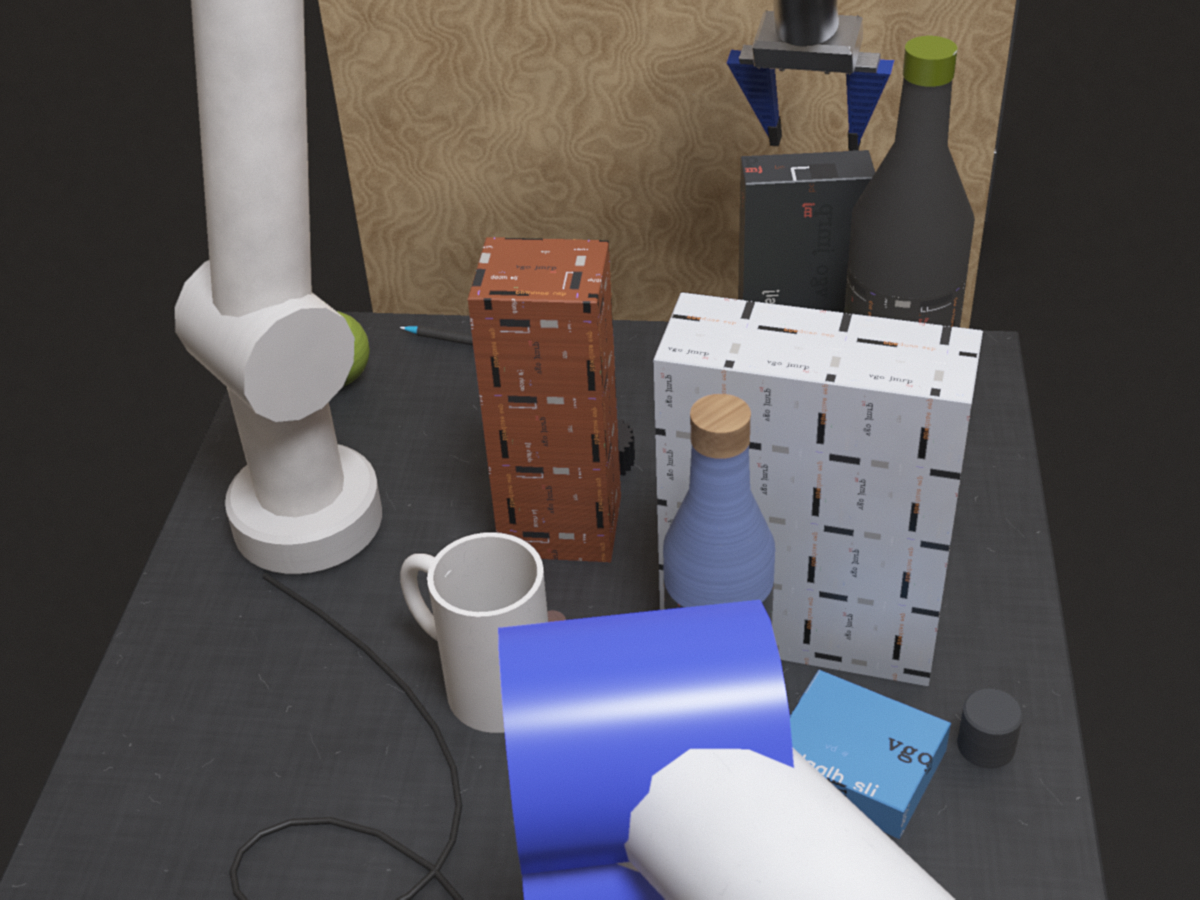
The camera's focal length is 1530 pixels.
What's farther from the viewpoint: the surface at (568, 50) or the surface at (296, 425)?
the surface at (568, 50)
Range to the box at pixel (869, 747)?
851 millimetres
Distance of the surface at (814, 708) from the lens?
874 millimetres
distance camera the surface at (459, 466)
1083 millimetres
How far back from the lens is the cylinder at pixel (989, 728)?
849 millimetres
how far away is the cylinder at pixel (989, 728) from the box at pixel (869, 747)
67 millimetres
